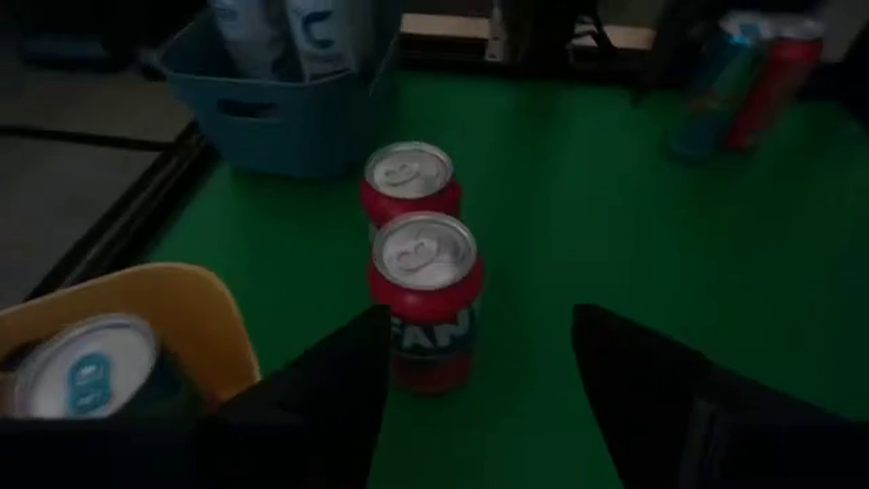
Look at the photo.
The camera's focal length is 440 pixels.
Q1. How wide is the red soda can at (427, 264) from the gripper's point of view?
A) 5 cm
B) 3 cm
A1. A

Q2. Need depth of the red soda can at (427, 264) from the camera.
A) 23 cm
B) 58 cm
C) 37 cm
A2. A

